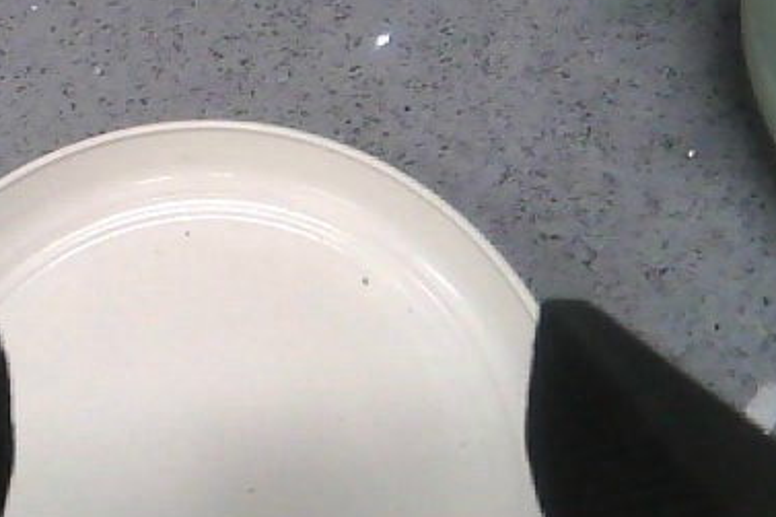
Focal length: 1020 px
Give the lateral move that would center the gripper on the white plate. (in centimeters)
0.3 cm to the right
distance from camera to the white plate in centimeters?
~29.3 cm
